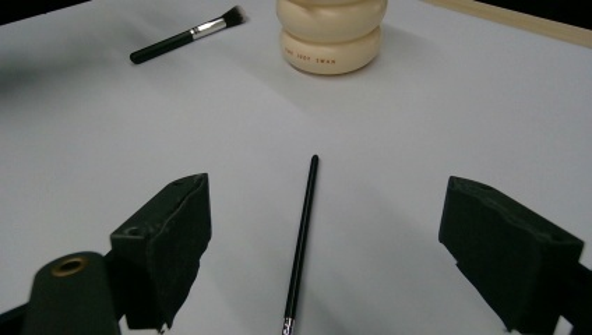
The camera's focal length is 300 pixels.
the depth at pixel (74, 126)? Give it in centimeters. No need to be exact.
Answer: 28cm.
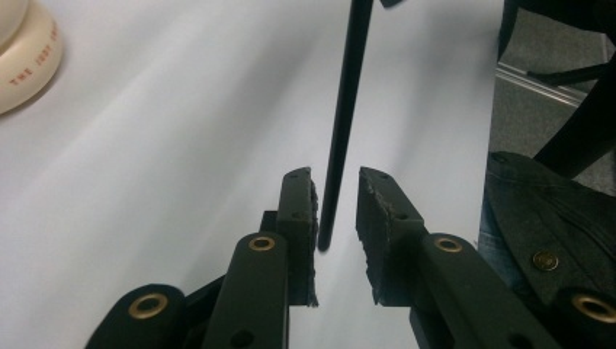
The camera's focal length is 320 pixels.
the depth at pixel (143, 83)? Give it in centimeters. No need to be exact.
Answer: 21cm.
